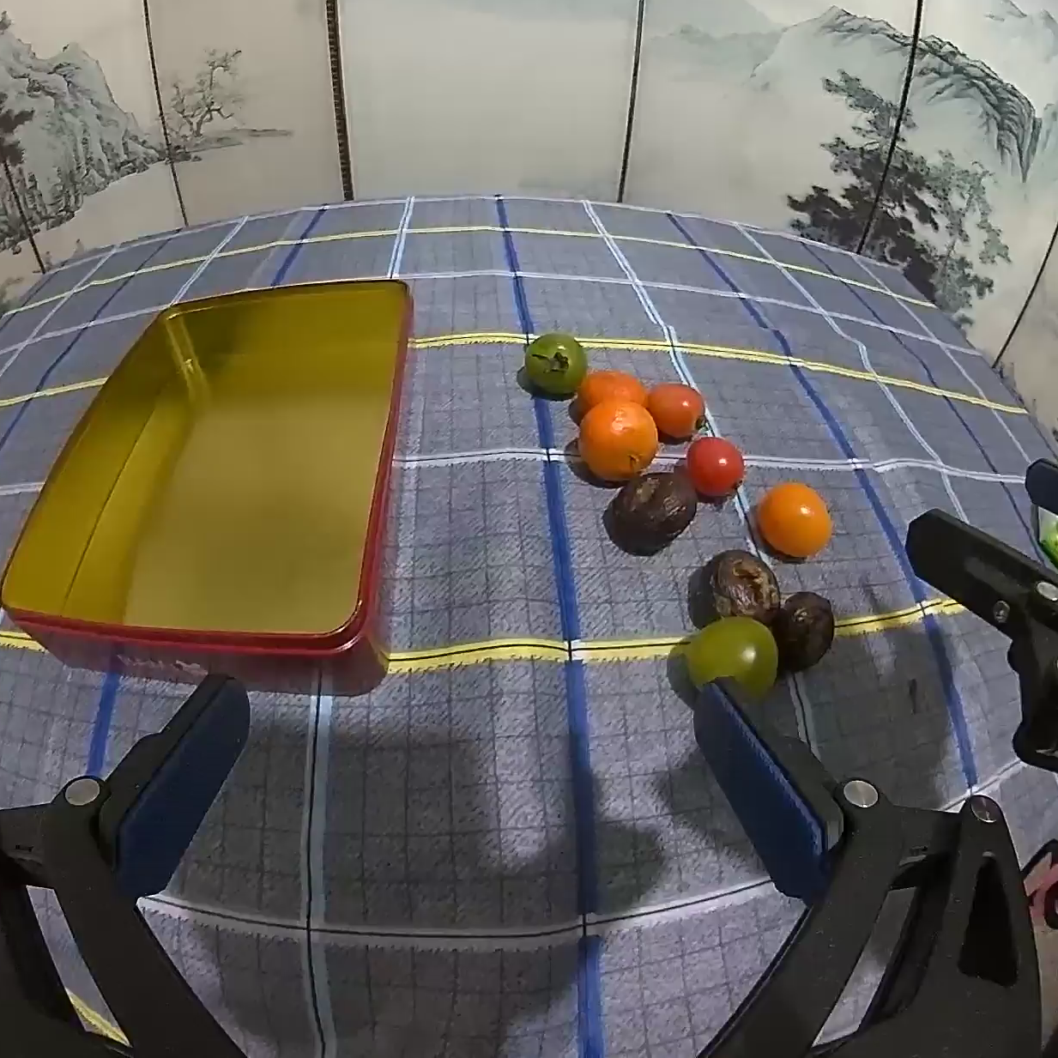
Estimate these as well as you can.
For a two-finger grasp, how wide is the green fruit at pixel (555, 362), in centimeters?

3.5 centimeters

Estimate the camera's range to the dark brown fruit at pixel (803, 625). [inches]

The depth is 7.2 inches.

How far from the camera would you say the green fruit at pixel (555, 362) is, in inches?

It's about 11.0 inches away.

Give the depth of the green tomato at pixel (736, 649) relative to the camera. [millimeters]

I'd say 172 millimeters.

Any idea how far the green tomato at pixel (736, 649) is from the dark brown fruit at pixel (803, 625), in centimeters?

Somewhere around 4.1 centimeters.

